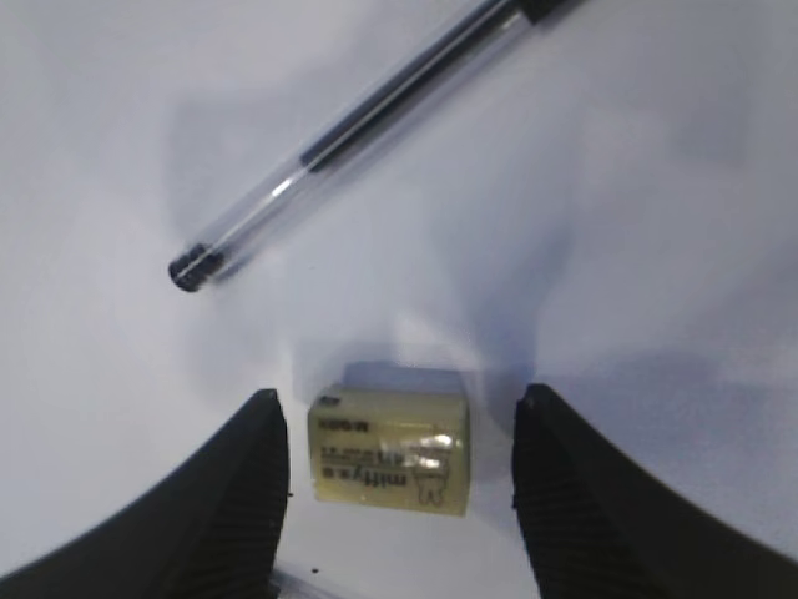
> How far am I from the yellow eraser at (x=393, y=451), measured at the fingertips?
9 millimeters
